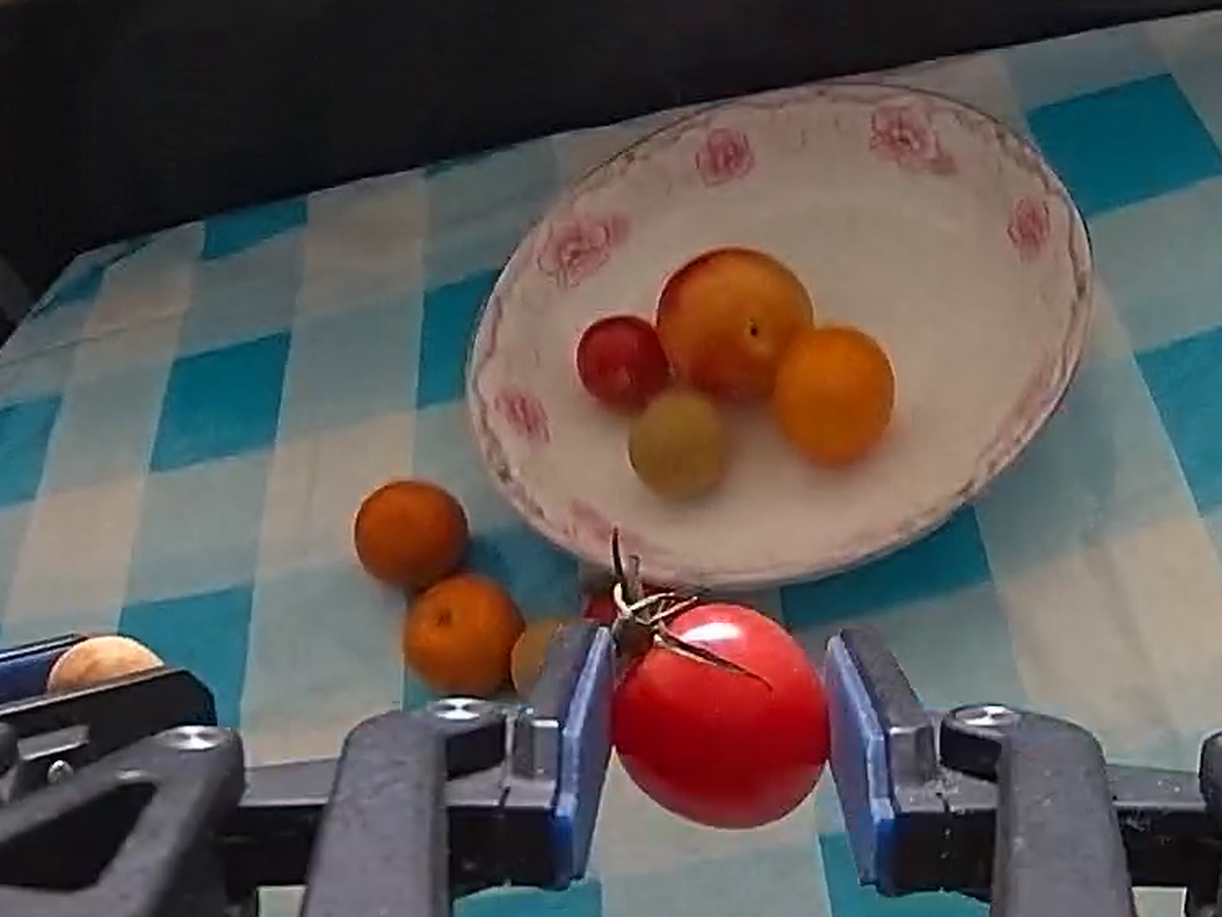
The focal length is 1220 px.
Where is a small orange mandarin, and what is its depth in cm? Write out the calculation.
Position in the image: (409, 532)
Opposite edges: (358, 560), (463, 507)
Apparent span = √((463 - 358)² + (560 - 507)²) = 118 px
Physical span ≈ 3.5 cm
Depth = focal length · physical span / apparent span = 1220 · 3.5 / 118 = 36.2 cm
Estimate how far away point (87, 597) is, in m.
0.382
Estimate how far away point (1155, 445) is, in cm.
30.9
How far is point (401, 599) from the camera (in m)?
0.353
